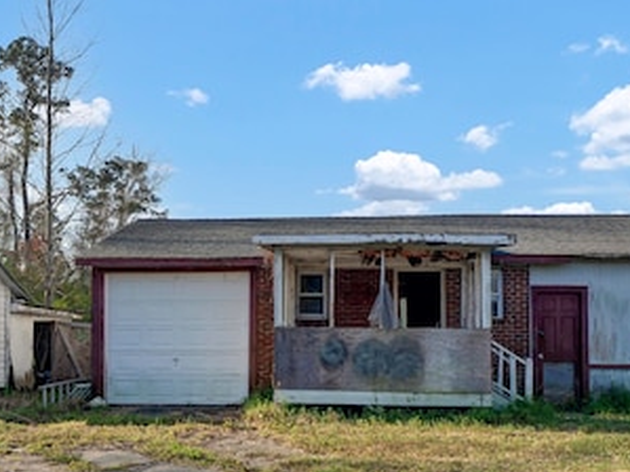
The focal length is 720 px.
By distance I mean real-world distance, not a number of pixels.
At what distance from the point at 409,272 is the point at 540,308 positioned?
2.57 m

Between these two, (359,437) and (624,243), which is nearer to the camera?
(359,437)

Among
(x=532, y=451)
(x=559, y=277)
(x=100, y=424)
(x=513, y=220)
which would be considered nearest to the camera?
(x=532, y=451)

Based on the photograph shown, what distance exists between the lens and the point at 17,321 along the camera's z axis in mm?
17191

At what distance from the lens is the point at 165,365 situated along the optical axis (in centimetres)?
1310

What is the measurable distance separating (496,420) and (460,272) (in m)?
3.87

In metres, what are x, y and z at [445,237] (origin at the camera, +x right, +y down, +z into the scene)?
(2.00, 0.04, 11.10)

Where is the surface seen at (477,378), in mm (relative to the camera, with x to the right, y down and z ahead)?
(2564, 2265, 11192)

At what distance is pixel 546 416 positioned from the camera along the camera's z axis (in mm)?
10901

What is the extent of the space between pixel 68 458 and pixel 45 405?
5.14 m

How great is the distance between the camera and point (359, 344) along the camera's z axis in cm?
1140

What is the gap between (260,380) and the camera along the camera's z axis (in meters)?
13.2

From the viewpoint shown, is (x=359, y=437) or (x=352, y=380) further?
(x=352, y=380)

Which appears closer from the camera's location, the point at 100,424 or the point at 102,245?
the point at 100,424

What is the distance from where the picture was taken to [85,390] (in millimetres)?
14128

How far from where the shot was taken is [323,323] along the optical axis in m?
14.0

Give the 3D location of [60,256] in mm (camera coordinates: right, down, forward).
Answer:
(-10008, 845, 28126)

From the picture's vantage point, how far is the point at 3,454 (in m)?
8.07

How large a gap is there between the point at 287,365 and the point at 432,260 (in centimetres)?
348

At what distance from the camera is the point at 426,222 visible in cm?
1784

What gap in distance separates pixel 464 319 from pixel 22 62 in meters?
21.7

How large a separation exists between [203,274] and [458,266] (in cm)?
478

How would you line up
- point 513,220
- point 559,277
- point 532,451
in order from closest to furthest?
point 532,451 → point 559,277 → point 513,220
